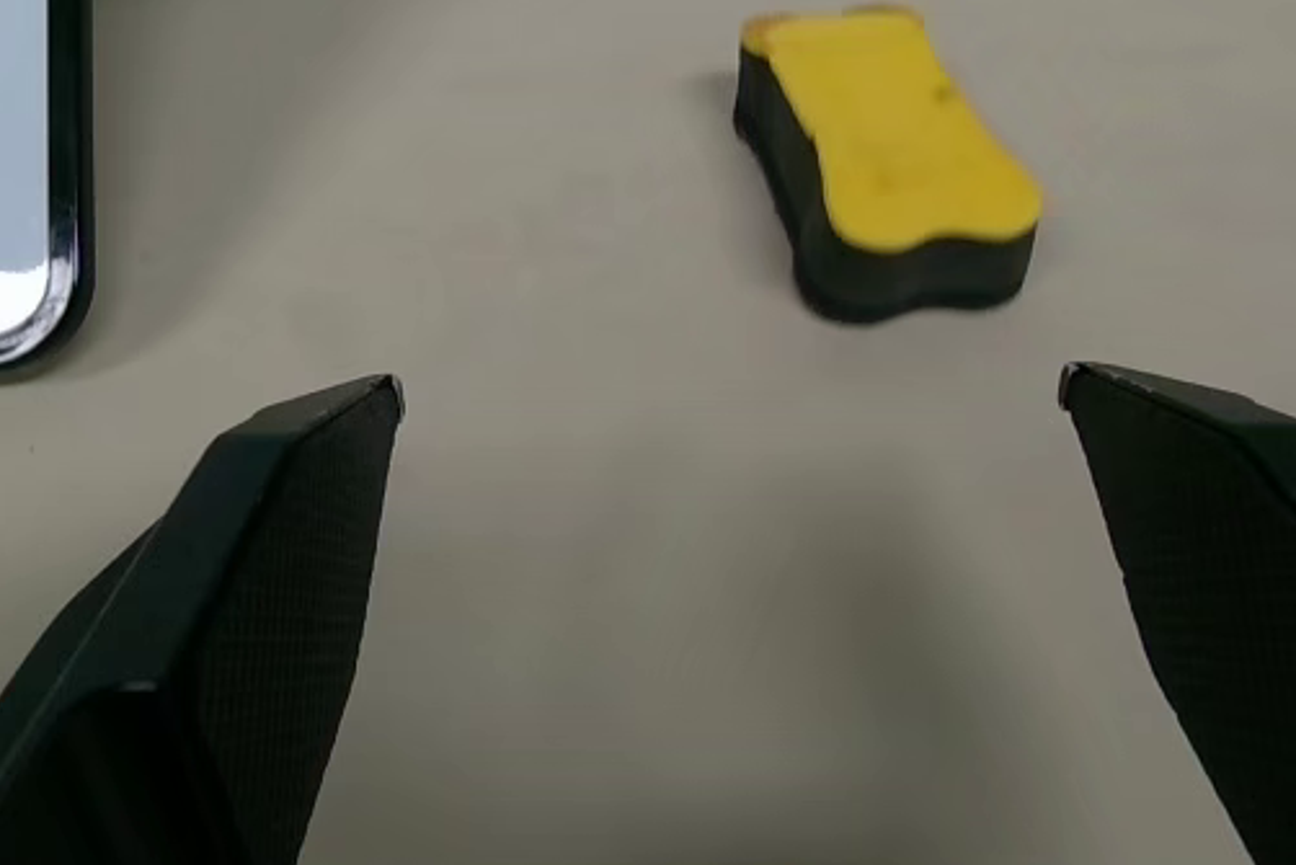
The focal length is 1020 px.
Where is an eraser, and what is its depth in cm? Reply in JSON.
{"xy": [891, 163], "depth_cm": 17.0}
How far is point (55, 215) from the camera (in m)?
0.16
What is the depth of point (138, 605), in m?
0.06
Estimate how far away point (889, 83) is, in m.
0.18
